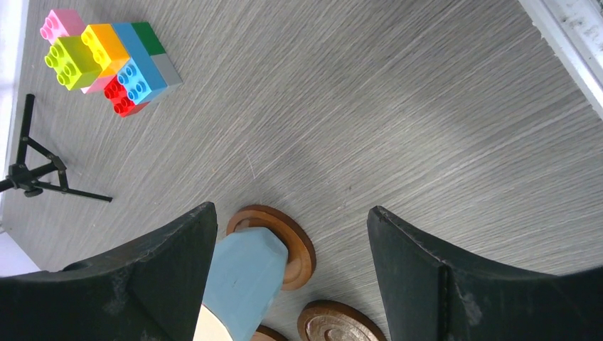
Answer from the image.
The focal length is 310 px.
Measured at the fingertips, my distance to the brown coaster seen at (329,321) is 249mm.
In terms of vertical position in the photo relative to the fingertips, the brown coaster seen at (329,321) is further down.
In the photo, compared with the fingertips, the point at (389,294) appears lower.
